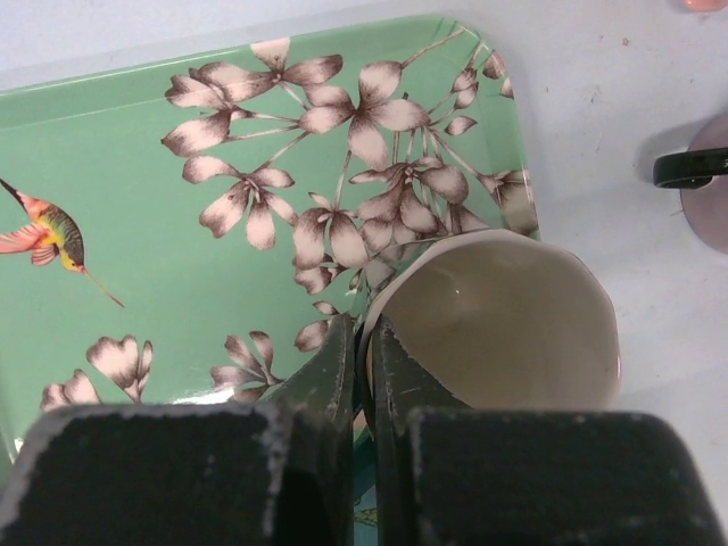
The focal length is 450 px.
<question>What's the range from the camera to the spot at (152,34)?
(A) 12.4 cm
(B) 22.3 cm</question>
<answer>B</answer>
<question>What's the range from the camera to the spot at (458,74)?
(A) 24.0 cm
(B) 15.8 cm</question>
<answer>A</answer>
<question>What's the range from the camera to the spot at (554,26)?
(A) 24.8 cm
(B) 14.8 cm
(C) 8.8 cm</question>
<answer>A</answer>
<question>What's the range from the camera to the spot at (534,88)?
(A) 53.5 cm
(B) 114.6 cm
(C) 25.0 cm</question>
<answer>C</answer>
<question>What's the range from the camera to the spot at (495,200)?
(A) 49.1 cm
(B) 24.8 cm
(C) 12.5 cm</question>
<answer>B</answer>
